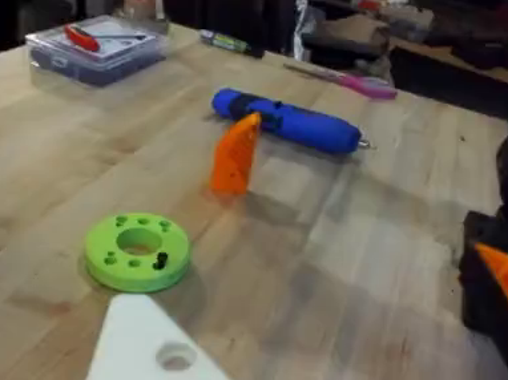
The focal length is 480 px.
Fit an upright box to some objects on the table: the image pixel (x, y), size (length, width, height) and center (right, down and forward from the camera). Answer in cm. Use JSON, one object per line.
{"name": "green round disc", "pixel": [125, 253], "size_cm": [8.3, 8.0, 2.2], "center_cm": [-9.8, 5.3, 40.3]}

